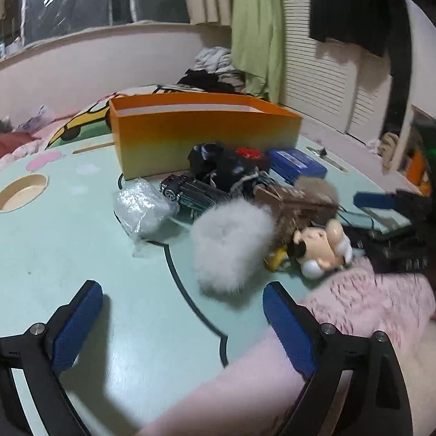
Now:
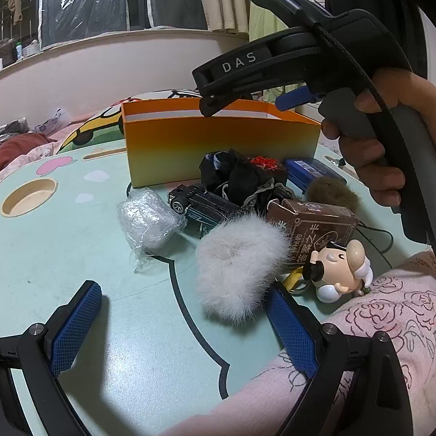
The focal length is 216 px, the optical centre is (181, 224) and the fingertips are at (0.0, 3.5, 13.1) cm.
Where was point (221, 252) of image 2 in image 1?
[214, 232]
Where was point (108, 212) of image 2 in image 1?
[101, 203]
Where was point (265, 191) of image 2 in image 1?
[250, 179]
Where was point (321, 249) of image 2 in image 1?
[303, 229]
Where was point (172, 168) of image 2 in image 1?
[161, 159]
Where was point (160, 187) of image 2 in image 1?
[150, 178]
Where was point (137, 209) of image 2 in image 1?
[132, 197]
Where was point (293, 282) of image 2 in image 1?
[279, 260]
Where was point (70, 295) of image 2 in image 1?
[71, 291]
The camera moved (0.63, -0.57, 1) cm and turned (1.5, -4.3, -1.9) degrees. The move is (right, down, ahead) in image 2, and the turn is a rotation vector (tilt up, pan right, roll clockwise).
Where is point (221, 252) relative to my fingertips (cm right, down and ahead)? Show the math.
Same point in image 1: (214, 232)
Lens distortion: small
Corrected for the turn = (214, 232) rotated by (-1.5, 4.3, 1.9) degrees = (230, 239)
Shift in y = 239 - 252 = -13 px
Pixels from centre = 239 - 224 = 15 px
Depth = (focal length * move down - pixels from centre * move ahead) / shift = (216 * (-0.57) - 15 * 1) / (-13) = (-123.12 - 15) / (-13) = -138.12 / (-13) = 10.6 cm
Right of the camera = (x - centre x) * depth / focal length = (221 - 181) * 10.6 / 216 = 2.0 cm
Down from the camera = (y - centre y) * depth / focal length = (252 - 224) * 10.6 / 216 = 1.4 cm
From the fingertips = (right, down, depth) - fingertips = (2.0, 1.4, 10.6) - (0.0, 3.5, 13.1) = (2.0, -2.1, -2.5) cm
Between the fingers? no
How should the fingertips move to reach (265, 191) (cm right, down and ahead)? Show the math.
Same point in image 1: (250, 179)
Lens distortion: small
Corrected for the turn = (250, 179) rotated by (-1.5, 4.3, 1.9) degrees = (269, 186)
Shift in y = 186 - 191 = -5 px, too small to triangulate
Depth by eye: about 14.1 cm
Right of the camera: about 5.9 cm
Down from the camera: about -2.3 cm
From the fingertips = (right, down, depth) - fingertips = (5.9, -2.3, 14.1) - (0.0, 3.5, 13.1) = (5.9, -5.8, 1.0) cm
Between the fingers? no
